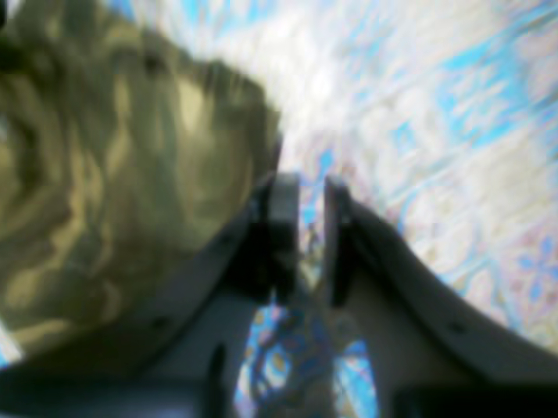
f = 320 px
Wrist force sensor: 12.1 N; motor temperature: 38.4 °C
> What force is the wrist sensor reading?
The wrist force sensor reads 12.1 N.
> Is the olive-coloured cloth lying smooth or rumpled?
Rumpled
> Give me the depth of the spot at <77, 174>. Roughly is fine.
The camera is 24 cm from the spot at <77, 174>.
> What's the as-the-crow-flies distance from the surface at <518, 54> to the spot at <77, 174>? Roughly is fine.
Around 39 cm, point to point.
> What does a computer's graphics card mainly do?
It mainly does the calculations needed to draw images on a screen.
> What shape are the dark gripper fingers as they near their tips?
Tapered, with blunt ends
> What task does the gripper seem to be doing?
It seems to be handling or picking up a piece of cloth.
